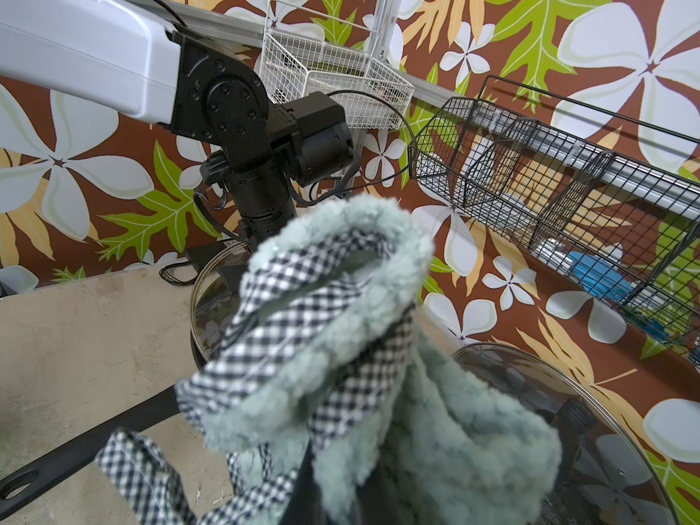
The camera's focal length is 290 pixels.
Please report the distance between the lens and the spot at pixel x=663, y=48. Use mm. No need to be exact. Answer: About 379 millimeters.
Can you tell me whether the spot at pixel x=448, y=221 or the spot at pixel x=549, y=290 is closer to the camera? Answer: Going with the spot at pixel x=549, y=290.
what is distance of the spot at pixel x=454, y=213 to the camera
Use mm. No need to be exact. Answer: Roughly 638 millimeters from the viewpoint.
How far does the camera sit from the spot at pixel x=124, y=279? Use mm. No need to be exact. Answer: It's about 538 millimeters away.
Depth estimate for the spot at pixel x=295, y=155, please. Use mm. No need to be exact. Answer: Maybe 264 millimeters.
